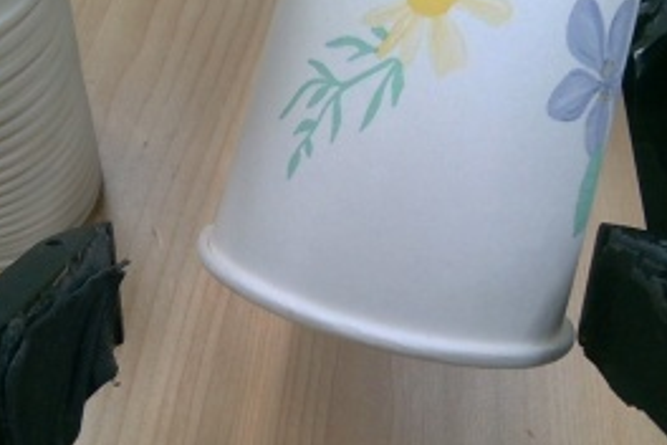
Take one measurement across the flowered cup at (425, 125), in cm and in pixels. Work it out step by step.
True size: about 5.8 cm
Edge pixels: (256, 92), (600, 161)
Size in the image = sqrt((600 - 256)^2 + (161 - 92)^2) = 351 px
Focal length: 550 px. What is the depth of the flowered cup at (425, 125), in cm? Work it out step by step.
Depth = focal length * true size / size in the image = 550 * 5.8 / 351 = 9.1 cm
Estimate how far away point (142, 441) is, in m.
0.168
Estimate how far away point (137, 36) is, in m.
0.237
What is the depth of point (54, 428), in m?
0.076
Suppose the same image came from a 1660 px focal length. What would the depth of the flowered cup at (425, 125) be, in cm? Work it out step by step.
Depth = focal length * true size / size in the image = 1660 * 5.8 / 351 = 27.4 cm
